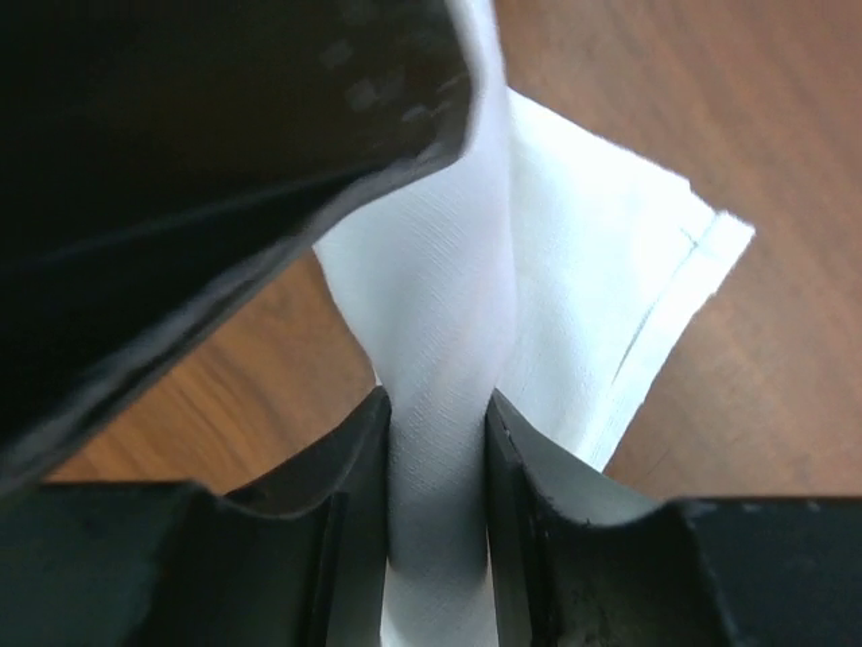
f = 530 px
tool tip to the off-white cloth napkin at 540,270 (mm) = 47
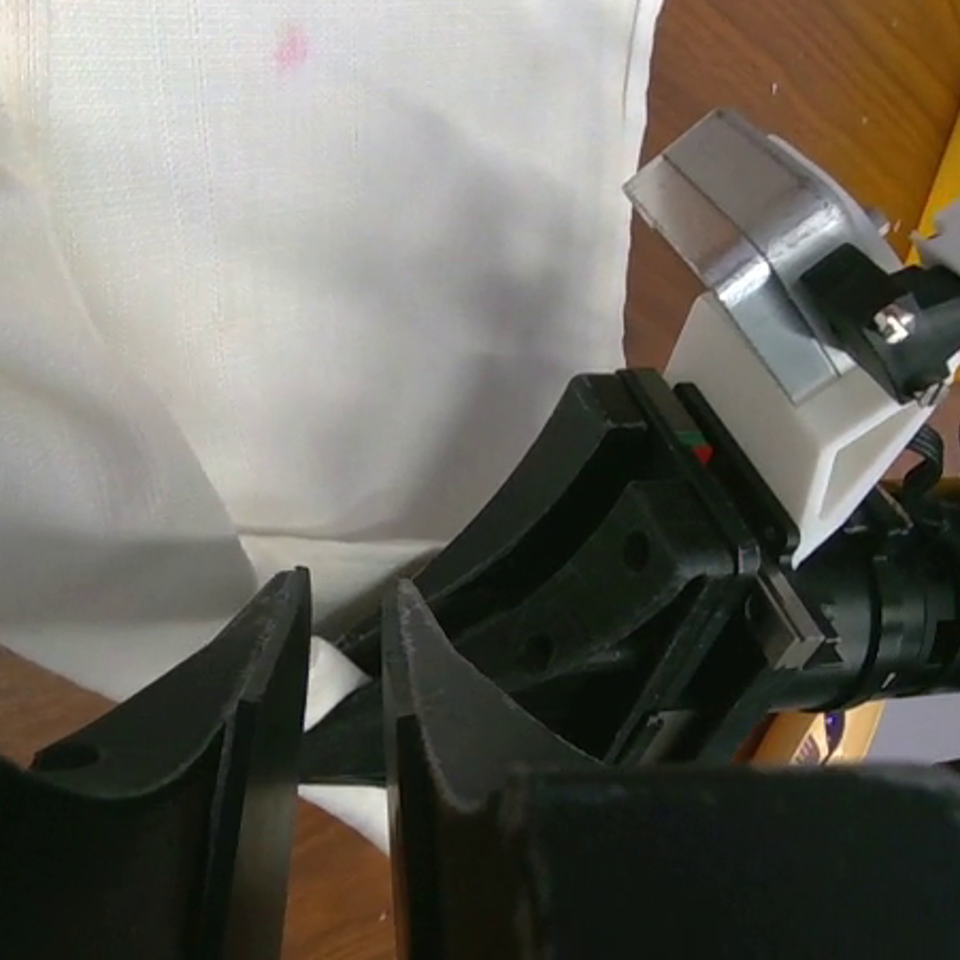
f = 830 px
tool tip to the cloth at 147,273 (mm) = 75
